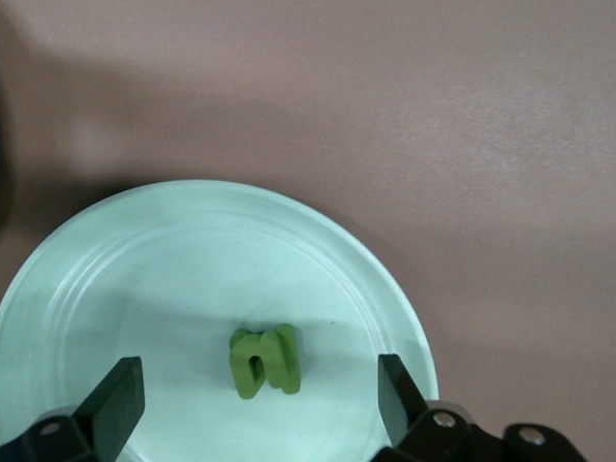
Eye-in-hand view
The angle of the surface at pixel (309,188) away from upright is 90°.
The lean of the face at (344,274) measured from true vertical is 52°.
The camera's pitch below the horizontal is 82°.
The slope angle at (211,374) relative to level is 1°.
